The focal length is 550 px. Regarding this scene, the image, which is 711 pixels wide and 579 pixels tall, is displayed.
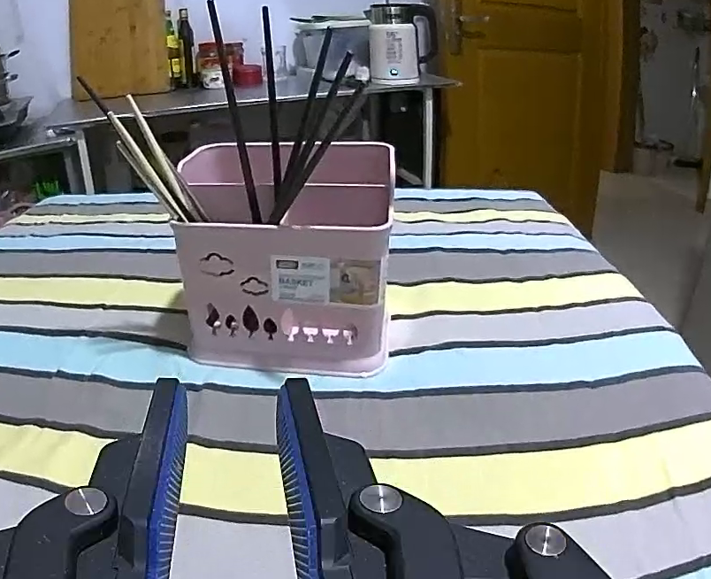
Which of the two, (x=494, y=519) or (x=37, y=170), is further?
(x=37, y=170)

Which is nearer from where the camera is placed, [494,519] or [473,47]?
[494,519]

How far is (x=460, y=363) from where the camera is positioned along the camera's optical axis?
383 mm

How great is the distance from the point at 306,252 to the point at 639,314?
293mm

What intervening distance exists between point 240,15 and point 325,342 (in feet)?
5.27

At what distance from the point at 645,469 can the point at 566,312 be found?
0.17 m

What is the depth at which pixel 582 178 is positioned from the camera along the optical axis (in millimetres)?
2105

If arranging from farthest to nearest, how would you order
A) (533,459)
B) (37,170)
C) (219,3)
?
(219,3)
(37,170)
(533,459)

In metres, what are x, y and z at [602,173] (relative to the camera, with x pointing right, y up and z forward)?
(1.617, 0.697, 3.187)

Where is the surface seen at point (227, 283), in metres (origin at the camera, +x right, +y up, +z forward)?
(-0.085, 0.004, 0.358)

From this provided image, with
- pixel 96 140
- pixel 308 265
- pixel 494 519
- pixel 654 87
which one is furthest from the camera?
pixel 654 87

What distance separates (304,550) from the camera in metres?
0.08

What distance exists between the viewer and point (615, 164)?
3.19 m

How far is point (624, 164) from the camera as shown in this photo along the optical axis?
3226 mm

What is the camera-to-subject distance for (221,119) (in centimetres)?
167.2

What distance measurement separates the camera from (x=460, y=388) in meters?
0.36

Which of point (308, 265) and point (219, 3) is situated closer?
point (308, 265)

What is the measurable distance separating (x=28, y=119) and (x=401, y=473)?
159.8 centimetres

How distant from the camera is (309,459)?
93 millimetres

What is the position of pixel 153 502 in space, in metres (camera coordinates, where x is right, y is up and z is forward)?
(-0.031, -0.035, 0.078)

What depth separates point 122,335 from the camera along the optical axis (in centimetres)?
40.4

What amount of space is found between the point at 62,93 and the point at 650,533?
72.45 inches

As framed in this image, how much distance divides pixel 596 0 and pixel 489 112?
71.3 cm
